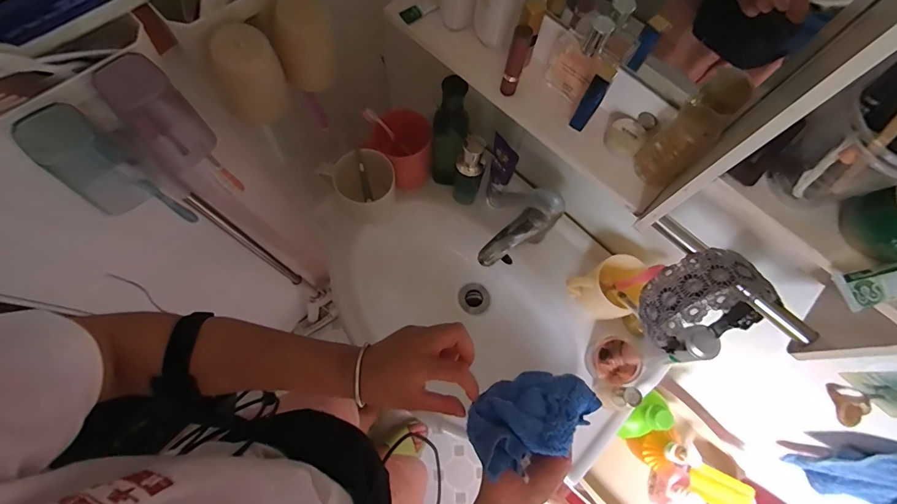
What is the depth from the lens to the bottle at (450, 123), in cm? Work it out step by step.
Edges: (452, 74), (449, 185)
Actual span across the view ≈ 17.0 cm
Span in the image = √((452 - 449)² + (185 - 74)²) = 111 px
Focal length ≈ 410 px
Depth = focal length × actual span / span in the image = 410 × 17.0 / 111 = 62.8 cm
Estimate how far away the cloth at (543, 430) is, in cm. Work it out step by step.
Edges: (470, 442), (596, 395)
Actual span across the view ≈ 12.9 cm
Span in the image = √((596 - 470)² + (442 - 395)²) = 134 px
Depth = focal length × actual span / span in the image = 410 × 12.9 / 134 = 39.5 cm
